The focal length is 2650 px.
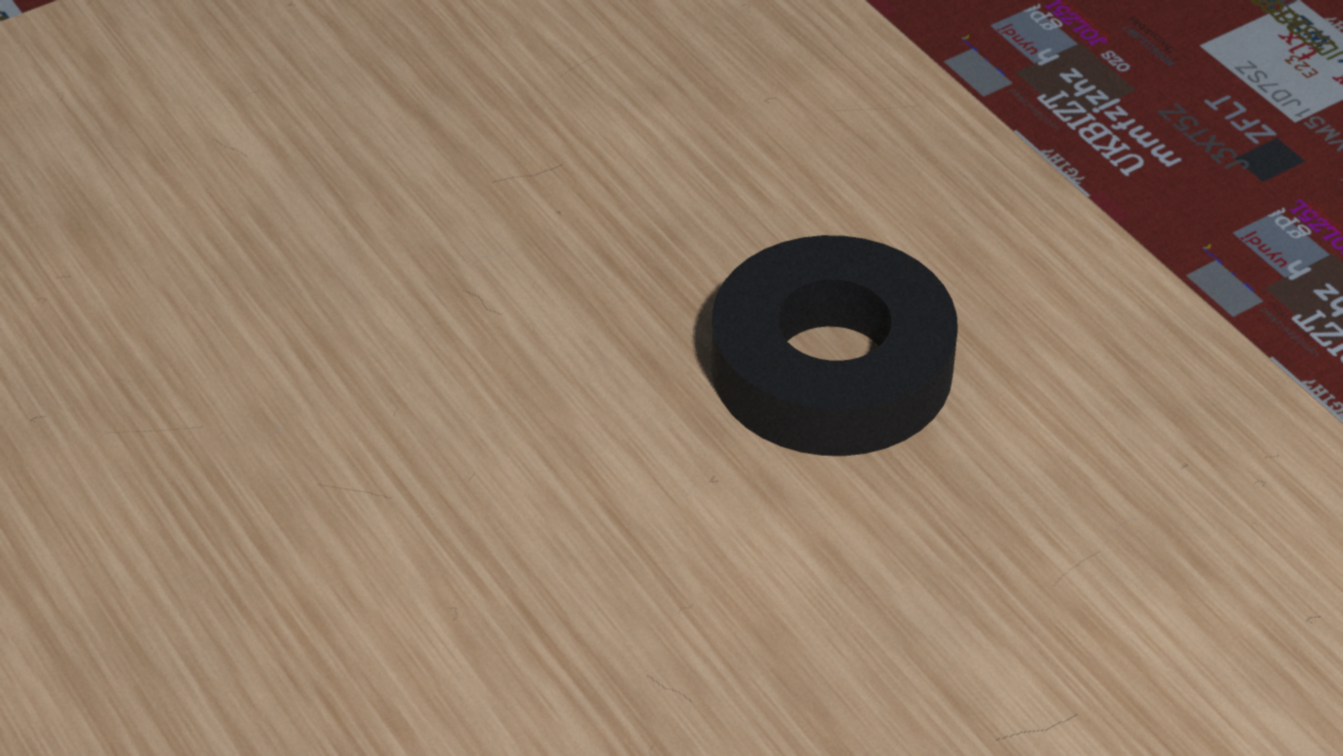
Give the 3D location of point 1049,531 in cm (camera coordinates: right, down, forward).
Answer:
(10.2, 4.1, 71.5)

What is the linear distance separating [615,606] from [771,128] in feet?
0.645

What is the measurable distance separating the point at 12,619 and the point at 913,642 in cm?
23.6

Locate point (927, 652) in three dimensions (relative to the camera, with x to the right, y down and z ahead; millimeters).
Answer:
(66, 71, 687)

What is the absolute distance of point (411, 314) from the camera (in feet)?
2.538

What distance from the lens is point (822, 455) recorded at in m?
0.734

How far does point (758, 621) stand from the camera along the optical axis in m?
0.694

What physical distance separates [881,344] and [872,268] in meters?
0.031

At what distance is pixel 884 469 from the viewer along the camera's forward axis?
0.731m

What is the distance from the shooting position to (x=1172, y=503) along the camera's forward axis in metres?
0.722

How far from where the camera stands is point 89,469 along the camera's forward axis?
732 mm

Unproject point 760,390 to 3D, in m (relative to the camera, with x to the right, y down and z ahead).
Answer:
(0.024, 0.004, 0.726)

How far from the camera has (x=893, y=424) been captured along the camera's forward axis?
2.396 ft

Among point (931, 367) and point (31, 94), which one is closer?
point (931, 367)

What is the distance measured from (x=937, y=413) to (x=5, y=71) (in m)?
0.326

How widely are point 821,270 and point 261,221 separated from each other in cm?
17.3

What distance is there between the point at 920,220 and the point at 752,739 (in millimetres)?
199

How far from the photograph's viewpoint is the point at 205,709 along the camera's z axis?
0.675m

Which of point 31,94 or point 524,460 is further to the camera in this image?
point 31,94

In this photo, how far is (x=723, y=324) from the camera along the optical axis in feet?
2.438
